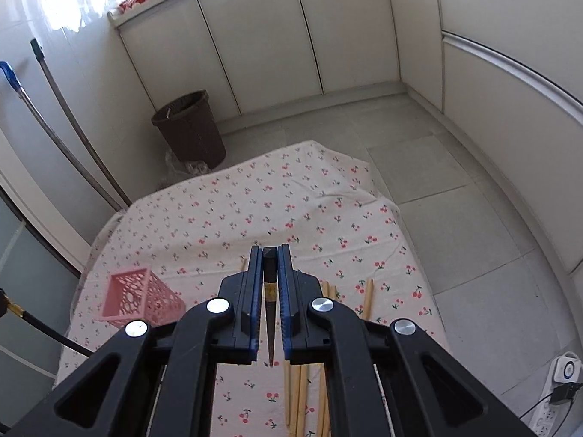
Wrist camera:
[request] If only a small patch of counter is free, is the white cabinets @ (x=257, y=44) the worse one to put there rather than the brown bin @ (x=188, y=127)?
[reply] yes
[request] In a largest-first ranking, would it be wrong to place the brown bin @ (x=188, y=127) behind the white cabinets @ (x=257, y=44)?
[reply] no
